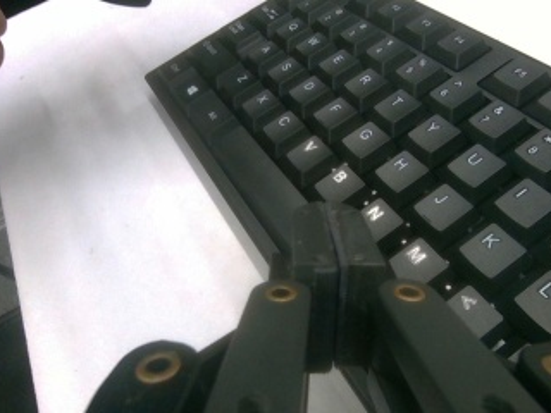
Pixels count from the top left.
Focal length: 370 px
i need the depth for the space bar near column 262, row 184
Close to 13.9 centimeters.

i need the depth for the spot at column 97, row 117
Close to 21.6 centimeters.

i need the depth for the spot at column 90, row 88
Close to 23.4 centimeters.

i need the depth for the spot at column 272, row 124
Close to 15.1 centimeters.

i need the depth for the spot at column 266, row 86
Close to 17.2 centimeters.

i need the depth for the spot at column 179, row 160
Close to 18.2 centimeters.

